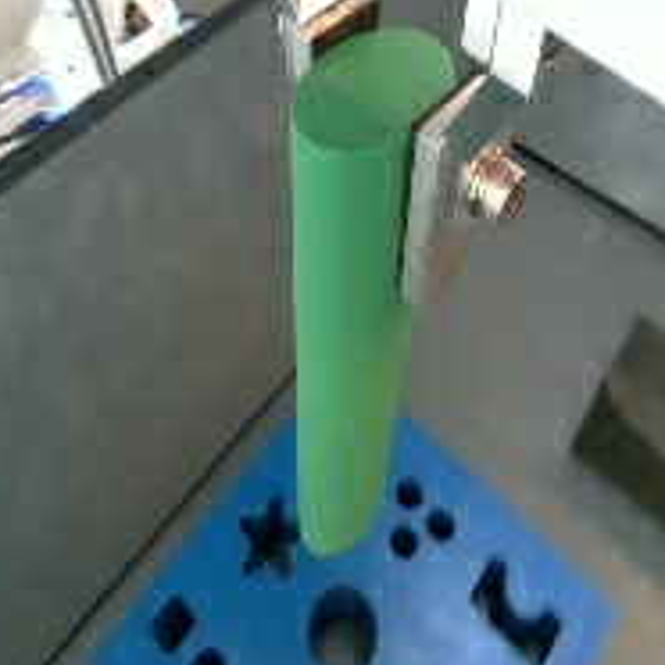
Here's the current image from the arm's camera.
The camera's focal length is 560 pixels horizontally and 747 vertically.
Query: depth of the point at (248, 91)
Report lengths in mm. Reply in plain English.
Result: The point at (248, 91) is at a depth of 468 mm.
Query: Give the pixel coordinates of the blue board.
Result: (427, 623)
